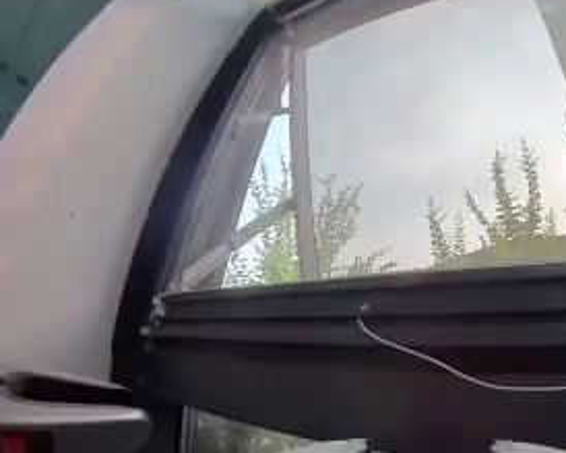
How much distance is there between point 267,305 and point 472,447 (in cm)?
21.4

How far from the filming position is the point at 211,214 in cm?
58.7

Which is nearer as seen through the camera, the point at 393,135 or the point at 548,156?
the point at 548,156

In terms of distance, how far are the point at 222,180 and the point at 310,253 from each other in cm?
24.8

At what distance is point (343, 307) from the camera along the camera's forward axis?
0.241 m

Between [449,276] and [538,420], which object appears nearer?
[538,420]

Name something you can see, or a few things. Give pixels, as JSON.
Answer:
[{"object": "thin white cord", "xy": [533, 387]}]

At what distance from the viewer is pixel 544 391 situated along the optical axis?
0.393ft

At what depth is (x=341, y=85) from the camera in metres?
0.725

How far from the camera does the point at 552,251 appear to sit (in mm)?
395

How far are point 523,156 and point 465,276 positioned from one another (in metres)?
0.427

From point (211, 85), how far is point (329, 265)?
0.433 metres

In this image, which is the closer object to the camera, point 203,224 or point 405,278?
point 405,278

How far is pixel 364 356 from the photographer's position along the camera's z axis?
0.701 ft

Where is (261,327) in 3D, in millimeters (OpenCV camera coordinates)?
(-23, 92, 298)

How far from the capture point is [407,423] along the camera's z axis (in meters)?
0.174

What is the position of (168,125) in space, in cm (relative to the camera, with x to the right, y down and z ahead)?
(-19.8, -16.9, 57.3)

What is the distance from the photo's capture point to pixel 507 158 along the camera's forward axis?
0.466 m
